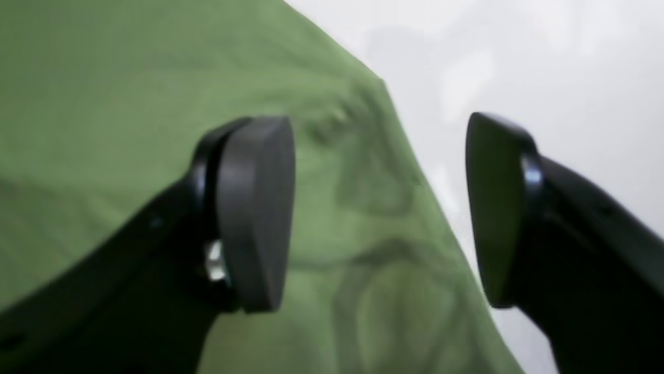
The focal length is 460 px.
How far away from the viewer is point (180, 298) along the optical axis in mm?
82

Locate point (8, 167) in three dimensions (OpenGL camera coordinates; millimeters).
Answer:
(-161, 10, -243)

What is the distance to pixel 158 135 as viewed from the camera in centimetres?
22.7

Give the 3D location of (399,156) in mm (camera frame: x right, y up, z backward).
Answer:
(30, 14, -202)

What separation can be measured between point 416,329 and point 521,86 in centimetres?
11.6

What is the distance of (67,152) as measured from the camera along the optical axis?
0.776 feet

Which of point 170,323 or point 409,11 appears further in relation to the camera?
point 409,11

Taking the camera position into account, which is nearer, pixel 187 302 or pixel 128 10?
pixel 187 302

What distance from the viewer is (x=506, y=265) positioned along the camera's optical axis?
0.09m

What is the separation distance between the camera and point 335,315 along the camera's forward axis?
0.706ft

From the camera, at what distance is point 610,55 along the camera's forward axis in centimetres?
17.6

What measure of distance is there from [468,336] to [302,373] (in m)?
0.08

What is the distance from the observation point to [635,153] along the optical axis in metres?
0.18

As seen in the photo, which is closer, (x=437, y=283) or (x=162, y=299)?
(x=162, y=299)

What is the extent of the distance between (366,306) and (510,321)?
0.210ft

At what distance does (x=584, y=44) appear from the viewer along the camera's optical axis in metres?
0.18

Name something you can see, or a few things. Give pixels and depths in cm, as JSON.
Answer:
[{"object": "T-shirt", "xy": [45, 115], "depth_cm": 23.8}]

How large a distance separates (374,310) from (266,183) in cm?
13.3
